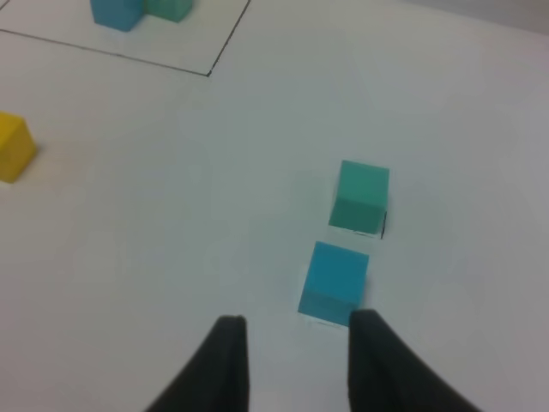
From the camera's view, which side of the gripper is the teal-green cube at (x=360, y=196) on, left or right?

right

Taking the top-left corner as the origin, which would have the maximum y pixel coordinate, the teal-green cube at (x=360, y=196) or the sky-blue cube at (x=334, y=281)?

the sky-blue cube

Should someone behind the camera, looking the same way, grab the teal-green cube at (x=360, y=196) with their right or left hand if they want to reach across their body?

left

